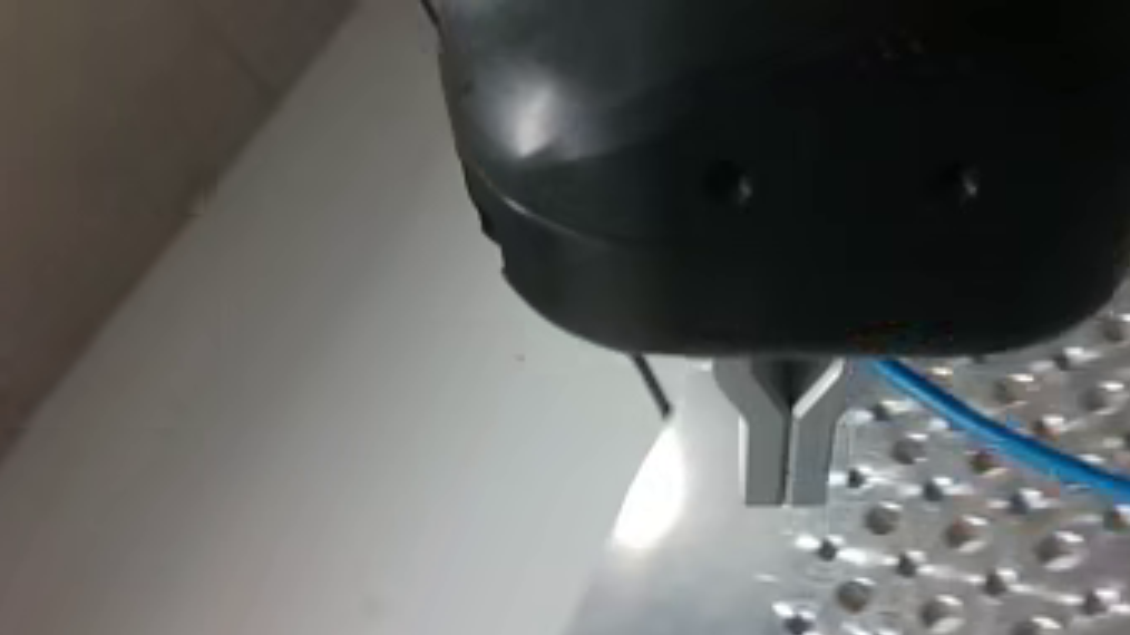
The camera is 0.20 metres above the work surface.
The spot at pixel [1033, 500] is 0.00 metres above the work surface.
